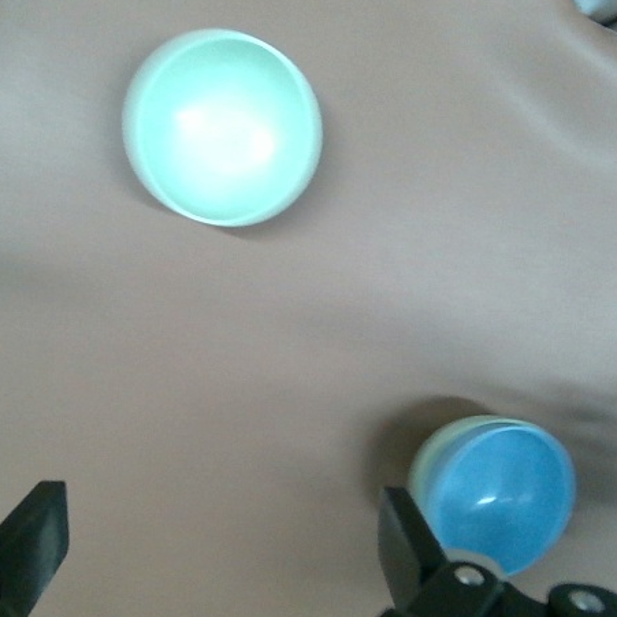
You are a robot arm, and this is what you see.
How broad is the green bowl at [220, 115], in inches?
~5.7 in
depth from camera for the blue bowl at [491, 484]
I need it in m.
~0.471 m
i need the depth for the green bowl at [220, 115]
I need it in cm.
~41.8 cm
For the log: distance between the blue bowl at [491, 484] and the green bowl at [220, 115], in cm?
~39.4 cm
